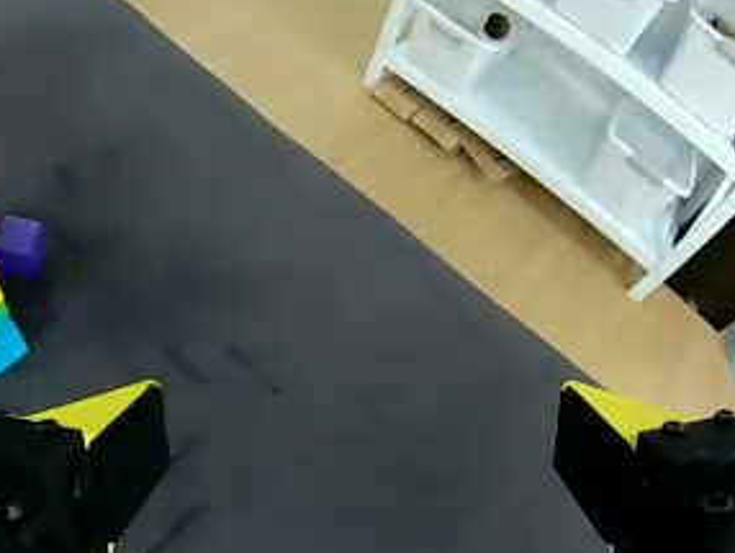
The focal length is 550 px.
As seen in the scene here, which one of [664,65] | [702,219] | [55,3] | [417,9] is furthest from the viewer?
[417,9]

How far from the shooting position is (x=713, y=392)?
4.516 feet

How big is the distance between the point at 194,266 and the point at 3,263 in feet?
0.465

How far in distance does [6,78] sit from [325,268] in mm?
366

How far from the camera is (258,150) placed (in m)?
0.461

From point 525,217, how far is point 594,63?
513mm

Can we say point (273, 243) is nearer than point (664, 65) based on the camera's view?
Yes

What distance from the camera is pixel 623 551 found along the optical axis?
0.261ft

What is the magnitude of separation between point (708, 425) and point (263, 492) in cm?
28.7

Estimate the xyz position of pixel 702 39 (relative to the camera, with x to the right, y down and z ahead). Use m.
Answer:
(0.786, -0.525, 1.002)

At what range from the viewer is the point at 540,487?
0.365m

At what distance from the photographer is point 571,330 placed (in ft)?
4.500

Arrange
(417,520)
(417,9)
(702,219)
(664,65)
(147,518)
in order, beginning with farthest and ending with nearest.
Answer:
(417,9)
(702,219)
(664,65)
(417,520)
(147,518)

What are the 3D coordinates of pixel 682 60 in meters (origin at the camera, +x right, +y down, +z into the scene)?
(0.764, -0.498, 1.077)

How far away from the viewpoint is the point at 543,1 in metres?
1.205

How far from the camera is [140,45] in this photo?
0.493 metres

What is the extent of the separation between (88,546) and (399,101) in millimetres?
1677

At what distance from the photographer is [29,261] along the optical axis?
0.317m

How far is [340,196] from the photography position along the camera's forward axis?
0.460 meters

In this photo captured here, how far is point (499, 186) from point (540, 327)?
0.477 metres

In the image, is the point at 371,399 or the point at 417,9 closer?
the point at 371,399

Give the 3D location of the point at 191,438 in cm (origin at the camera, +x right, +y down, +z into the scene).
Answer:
(-10.9, 10.4, 32.0)

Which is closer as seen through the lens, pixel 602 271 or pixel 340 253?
pixel 340 253
